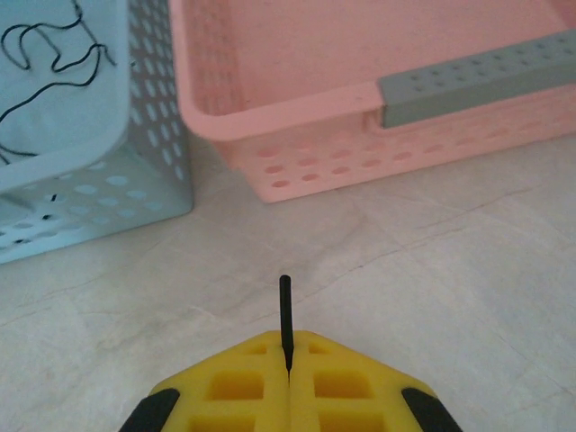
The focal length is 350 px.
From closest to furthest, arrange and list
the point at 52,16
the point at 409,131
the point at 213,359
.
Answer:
the point at 213,359, the point at 409,131, the point at 52,16

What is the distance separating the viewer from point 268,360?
74 mm

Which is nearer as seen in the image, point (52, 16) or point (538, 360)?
point (538, 360)

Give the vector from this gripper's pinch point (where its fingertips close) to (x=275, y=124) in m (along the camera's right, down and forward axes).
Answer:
(-0.004, -0.064, 0.019)

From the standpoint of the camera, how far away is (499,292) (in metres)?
0.159

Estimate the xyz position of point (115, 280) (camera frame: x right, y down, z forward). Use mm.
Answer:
(-93, 35, 194)

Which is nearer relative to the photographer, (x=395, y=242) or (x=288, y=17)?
(x=395, y=242)

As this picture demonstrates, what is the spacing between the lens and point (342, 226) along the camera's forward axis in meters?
0.183

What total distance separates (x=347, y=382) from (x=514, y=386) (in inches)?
4.54

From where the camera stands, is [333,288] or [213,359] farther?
[333,288]

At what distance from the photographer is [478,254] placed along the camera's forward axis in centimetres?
16.6

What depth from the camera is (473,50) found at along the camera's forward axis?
0.205m

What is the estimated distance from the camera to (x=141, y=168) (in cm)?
14.6

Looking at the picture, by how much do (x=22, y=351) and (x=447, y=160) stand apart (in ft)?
0.805

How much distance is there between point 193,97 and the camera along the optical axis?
0.397 feet

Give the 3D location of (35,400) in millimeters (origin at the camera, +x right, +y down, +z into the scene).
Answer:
(-125, 92, 176)

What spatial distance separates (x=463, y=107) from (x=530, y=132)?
0.077 metres

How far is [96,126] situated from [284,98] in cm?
12.7

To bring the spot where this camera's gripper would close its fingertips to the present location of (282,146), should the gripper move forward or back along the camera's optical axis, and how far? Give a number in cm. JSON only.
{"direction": "forward", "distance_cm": 4.3}

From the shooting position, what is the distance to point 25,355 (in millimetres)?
186

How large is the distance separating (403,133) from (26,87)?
0.274 m

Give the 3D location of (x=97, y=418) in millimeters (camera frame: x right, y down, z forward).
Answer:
(-89, 97, 168)

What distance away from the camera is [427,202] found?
0.590ft

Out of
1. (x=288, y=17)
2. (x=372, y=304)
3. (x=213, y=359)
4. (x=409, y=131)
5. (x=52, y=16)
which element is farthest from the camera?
(x=52, y=16)

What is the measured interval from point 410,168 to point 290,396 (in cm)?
14.6

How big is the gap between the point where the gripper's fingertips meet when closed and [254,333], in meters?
0.082

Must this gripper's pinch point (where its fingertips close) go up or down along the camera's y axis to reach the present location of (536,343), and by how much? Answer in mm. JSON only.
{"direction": "down", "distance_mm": 19}
